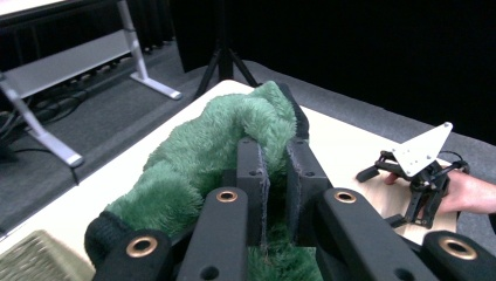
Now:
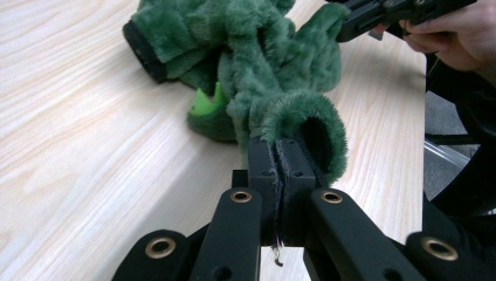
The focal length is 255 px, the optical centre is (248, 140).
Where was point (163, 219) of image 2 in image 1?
out of view
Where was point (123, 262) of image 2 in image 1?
on the gripper
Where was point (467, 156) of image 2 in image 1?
out of view
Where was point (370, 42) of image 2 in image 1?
hidden
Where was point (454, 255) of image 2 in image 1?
on the gripper
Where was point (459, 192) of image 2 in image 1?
out of view
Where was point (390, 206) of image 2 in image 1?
out of view
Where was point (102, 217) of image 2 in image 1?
out of view
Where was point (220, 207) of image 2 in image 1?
on the gripper
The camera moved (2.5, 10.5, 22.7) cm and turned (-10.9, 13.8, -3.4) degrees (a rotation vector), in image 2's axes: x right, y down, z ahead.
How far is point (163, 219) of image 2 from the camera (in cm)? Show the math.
Match in image 1: out of view, so can't triangulate
Depth by eye ≈ 15.8 cm
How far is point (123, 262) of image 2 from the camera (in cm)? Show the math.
Match in image 1: it moves with the camera, so can't triangulate
Depth by eye ≈ 5.3 cm
